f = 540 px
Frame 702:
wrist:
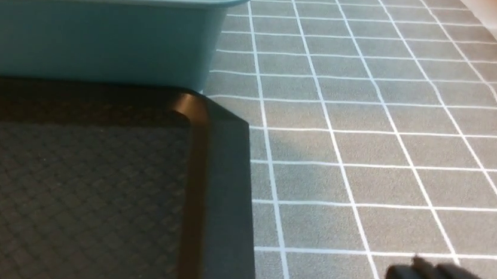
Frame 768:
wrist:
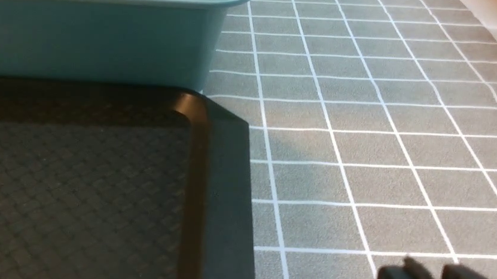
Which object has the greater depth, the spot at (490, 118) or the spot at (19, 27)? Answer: the spot at (490, 118)
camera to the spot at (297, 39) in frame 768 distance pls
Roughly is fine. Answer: roughly 54 cm
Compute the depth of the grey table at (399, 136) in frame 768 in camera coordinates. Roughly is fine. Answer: roughly 42 cm
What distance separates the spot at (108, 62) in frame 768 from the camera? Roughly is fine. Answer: roughly 39 cm
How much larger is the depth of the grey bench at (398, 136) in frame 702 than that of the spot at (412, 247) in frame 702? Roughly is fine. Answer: roughly 9 cm
